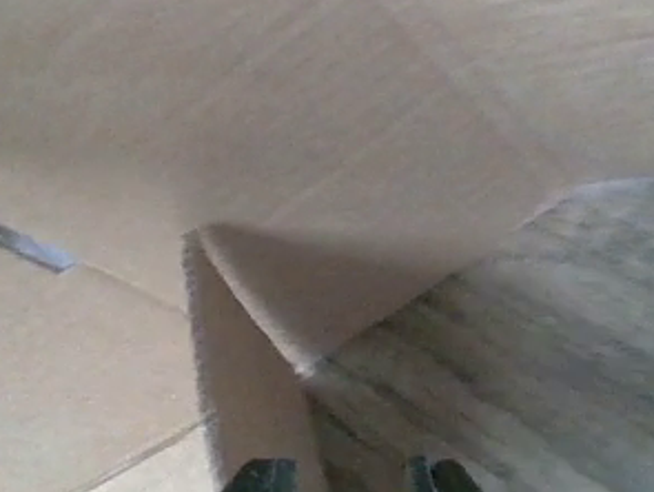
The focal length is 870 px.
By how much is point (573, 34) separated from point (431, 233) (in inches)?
1.97

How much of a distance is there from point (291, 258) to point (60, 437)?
0.07m

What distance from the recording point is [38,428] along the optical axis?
0.560 ft

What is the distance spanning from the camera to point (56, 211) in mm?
122

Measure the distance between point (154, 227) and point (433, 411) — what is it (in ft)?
0.20

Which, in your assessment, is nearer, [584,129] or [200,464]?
[584,129]

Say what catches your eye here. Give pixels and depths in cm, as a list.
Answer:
- folded panels (293, 1): 10.4 cm

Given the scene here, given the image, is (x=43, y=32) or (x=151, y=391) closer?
(x=43, y=32)

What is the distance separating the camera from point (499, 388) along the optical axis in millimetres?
151

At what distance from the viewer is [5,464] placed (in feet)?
0.59

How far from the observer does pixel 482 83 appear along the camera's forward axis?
0.411 feet

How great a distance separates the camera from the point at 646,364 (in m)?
0.14

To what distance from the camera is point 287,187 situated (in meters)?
0.13

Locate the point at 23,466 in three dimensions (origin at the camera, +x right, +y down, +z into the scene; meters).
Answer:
(-0.063, 0.046, 0.182)

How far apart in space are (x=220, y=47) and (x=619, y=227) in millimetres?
81

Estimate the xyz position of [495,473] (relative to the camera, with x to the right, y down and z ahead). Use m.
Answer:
(0.028, 0.038, 0.146)

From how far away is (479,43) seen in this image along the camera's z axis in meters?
0.12

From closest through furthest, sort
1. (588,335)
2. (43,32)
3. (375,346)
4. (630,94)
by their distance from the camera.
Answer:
(43,32) → (630,94) → (588,335) → (375,346)
